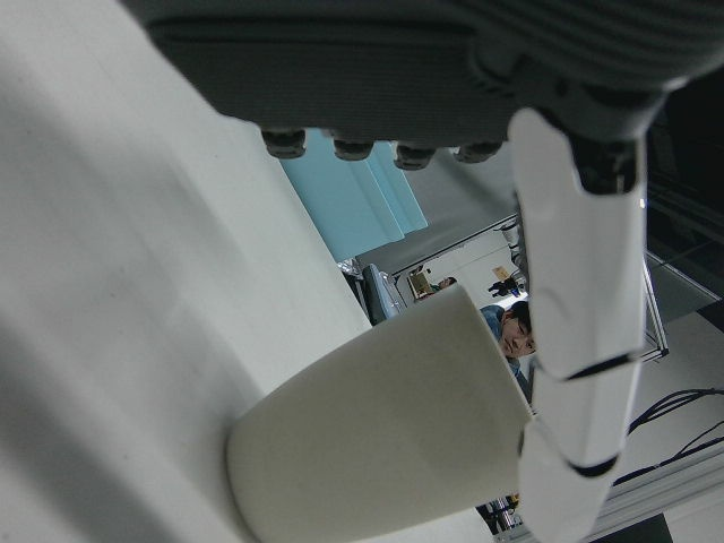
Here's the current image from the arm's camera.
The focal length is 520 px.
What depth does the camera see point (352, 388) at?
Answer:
17.6cm
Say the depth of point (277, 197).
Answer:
48.7cm
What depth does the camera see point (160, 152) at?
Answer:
27.1cm
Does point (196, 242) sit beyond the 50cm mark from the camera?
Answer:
no
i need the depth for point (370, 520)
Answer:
17.4cm
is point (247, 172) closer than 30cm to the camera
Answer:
no
